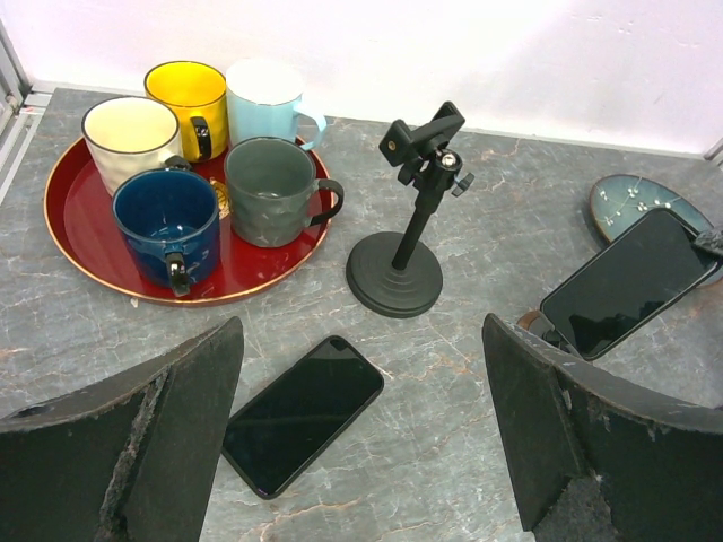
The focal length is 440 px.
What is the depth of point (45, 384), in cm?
37.0
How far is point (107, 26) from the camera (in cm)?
55.4
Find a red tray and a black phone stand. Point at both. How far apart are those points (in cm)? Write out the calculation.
Red tray: at (79, 215), depth ≈ 46.7 cm
Black phone stand: at (392, 270), depth ≈ 49.2 cm
Offset in the image plane ≈ 34.0 cm
Depth offset = 49.2 − 46.7 = 2.5 cm
Distance = √(offset in the image plane² + depth offset²) = √(34.0² + 2.5²) = 34.1 cm
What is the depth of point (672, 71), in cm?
70.6
